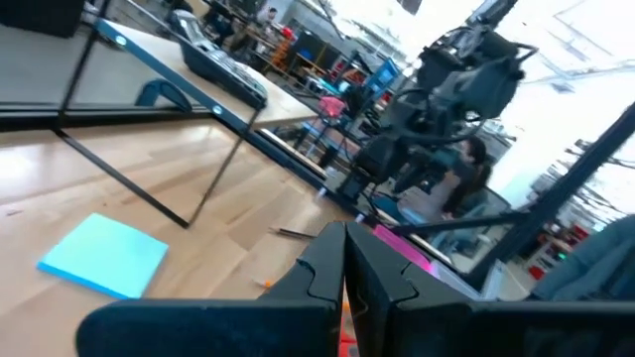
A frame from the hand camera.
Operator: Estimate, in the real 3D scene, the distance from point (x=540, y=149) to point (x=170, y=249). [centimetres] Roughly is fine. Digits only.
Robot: 437
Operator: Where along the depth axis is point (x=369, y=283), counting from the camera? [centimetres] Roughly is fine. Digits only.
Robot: 7
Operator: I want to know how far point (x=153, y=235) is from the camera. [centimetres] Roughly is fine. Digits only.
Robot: 34
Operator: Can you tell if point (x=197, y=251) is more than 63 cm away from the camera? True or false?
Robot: False
